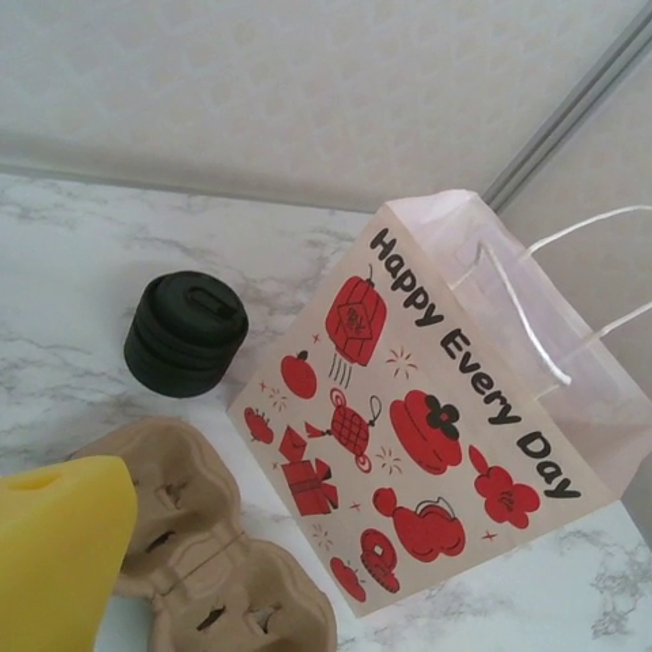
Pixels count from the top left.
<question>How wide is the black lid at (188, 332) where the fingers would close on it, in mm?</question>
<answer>83 millimetres wide.</answer>
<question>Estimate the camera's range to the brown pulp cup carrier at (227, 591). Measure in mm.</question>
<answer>Approximately 360 millimetres.</answer>
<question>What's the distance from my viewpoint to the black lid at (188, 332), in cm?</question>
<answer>It's 41.5 centimetres away.</answer>
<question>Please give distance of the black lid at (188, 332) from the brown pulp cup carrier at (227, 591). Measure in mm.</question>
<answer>~190 millimetres</answer>
